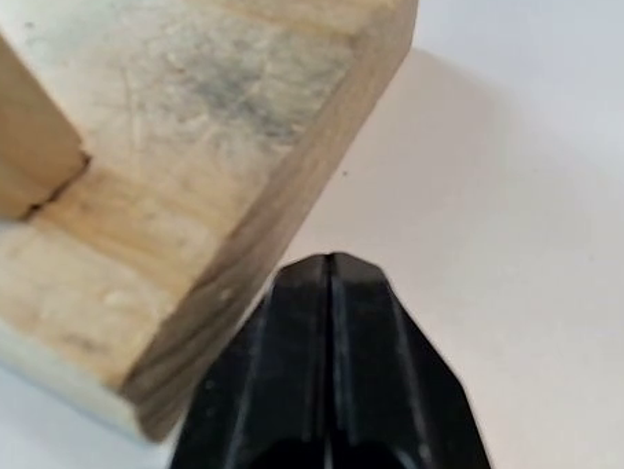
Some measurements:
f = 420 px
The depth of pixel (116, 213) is 7.8 centimeters.
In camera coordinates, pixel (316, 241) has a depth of 10.3 centimeters.
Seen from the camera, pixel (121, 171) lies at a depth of 8.3 centimeters.
